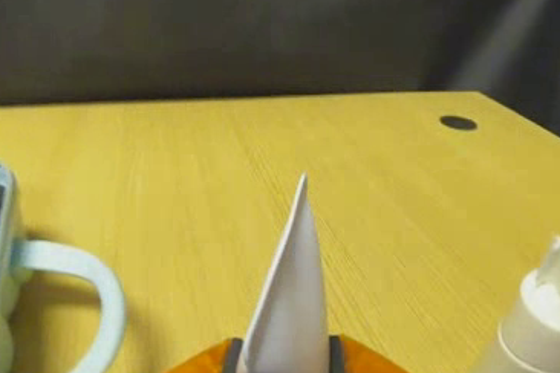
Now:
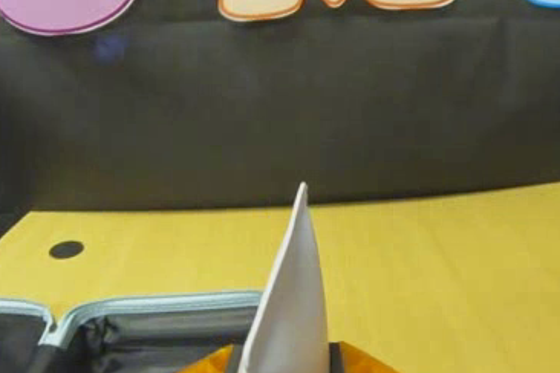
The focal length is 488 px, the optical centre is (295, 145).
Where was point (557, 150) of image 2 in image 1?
[394, 57]
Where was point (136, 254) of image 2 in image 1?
out of view
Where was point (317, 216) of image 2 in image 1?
[107, 114]
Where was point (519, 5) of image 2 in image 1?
out of view
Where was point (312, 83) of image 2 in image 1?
out of view
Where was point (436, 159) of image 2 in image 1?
[249, 56]
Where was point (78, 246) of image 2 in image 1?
out of view
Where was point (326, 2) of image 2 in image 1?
out of view
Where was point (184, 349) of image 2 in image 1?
out of view
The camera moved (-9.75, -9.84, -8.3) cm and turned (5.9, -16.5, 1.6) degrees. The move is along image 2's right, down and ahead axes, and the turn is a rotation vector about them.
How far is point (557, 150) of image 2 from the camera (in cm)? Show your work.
Match in image 1: (394, 57)
Lens distortion: too large to triangulate
Depth ≈ 75.6 cm
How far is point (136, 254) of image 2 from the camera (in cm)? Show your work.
Match in image 1: out of view, so can't triangulate
Depth ≈ 64.6 cm
